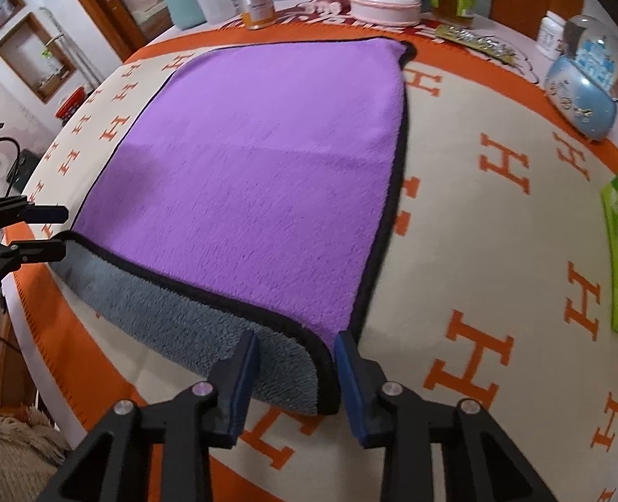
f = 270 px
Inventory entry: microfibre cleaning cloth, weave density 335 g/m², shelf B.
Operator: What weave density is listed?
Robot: 335 g/m²
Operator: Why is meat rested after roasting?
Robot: Resting lets the juices settle, so less is lost when the meat is cut.
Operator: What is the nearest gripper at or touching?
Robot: Its fingers are on either side of the near corner of a black-edged cloth.
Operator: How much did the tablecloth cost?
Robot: I can't tell the tablecloth's price from the photo.
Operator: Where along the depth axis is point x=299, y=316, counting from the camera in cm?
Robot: 13.8
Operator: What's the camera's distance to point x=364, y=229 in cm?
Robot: 15.1
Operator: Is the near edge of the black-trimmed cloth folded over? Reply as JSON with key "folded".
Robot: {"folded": true}
